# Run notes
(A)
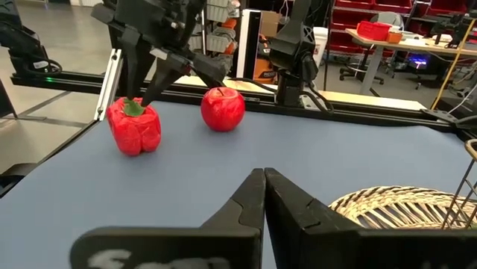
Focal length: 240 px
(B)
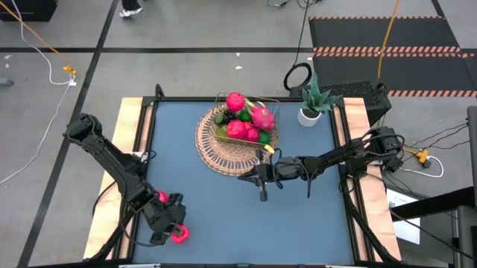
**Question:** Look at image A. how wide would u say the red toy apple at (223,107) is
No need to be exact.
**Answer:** 3 inches

